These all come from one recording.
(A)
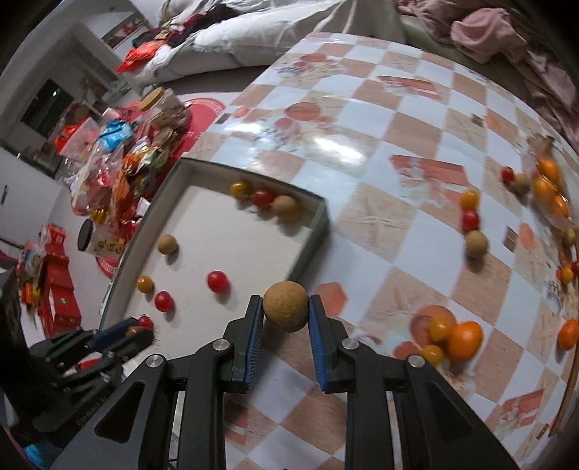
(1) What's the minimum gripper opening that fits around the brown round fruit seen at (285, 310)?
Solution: Around 0.9 inches, I'd say.
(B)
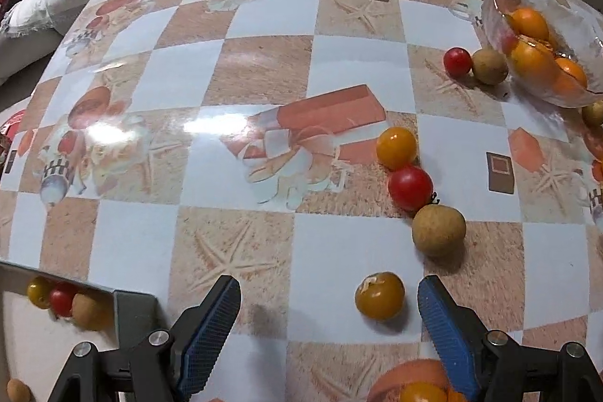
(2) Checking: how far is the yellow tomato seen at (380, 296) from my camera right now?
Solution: Maybe 4.6 inches.
